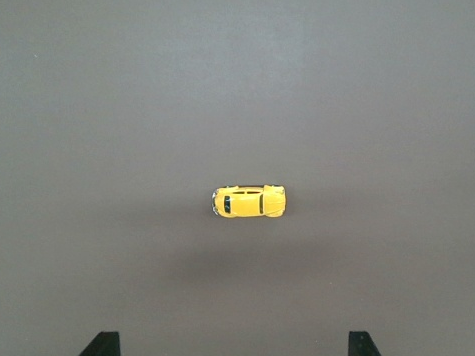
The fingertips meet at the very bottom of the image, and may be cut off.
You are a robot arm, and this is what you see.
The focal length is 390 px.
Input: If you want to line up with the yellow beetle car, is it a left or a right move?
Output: left
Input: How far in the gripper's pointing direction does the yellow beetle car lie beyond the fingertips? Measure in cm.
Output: 39.8
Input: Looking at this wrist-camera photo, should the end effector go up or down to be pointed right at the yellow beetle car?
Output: up
